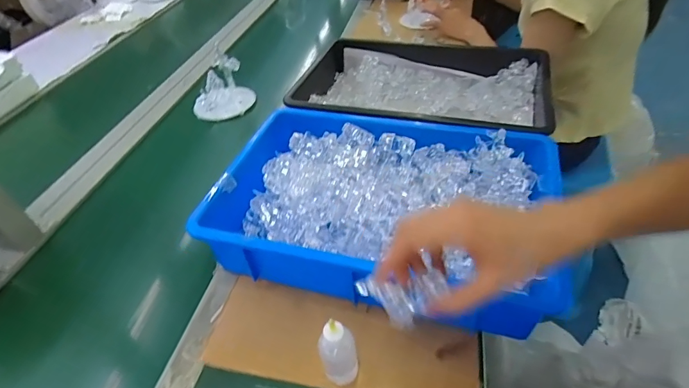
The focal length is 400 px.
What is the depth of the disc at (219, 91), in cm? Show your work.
Edge pixels: (234, 57), (210, 121)
Actual span ≈ 14.3 cm
Span in pixels = √((234 − 210)² + (121 − 57)²) = 68 px
Depth = focal length × actual span ÷ span in pixels = 400 × 14.3 ÷ 68 = 84.1 cm
